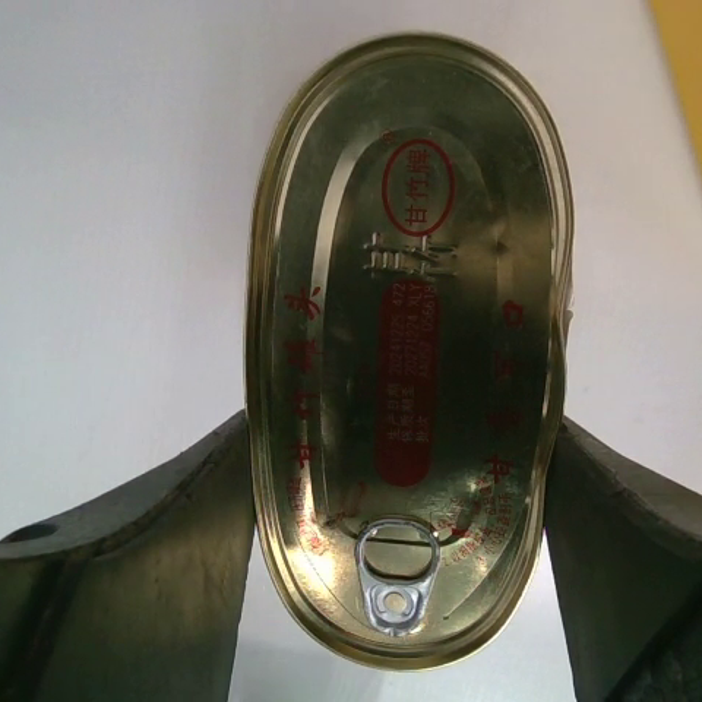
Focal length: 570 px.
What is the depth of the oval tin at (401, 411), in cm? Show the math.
Real size ≈ 14.2 cm
Edges: (387, 667), (423, 36)
Size in pixels = √((423 − 387)² + (667 − 36)²) = 632 px
Distance = focal length × real size / size in pixels = 570 × 14.2 / 632 = 12.8 cm
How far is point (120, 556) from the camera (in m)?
0.07
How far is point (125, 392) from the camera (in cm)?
28.9
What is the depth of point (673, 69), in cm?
27.6
